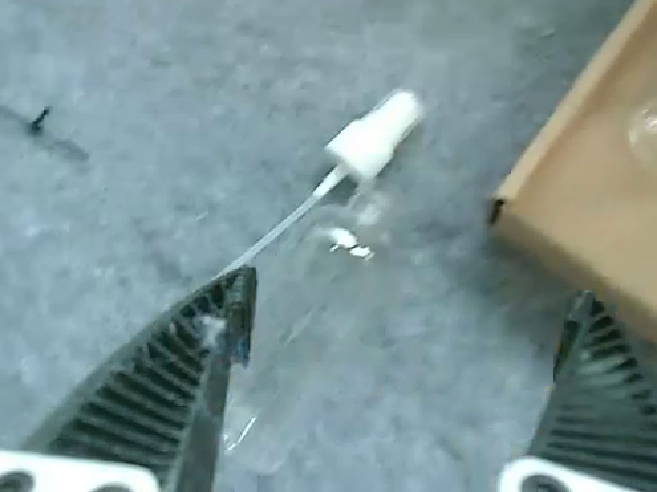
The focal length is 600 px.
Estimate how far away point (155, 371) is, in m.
0.095
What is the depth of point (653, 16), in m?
0.222
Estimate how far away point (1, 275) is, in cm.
26.9
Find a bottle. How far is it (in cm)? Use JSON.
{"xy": [317, 293], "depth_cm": 23.7}
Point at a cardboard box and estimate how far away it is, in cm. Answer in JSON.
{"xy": [633, 234], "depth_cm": 22.0}
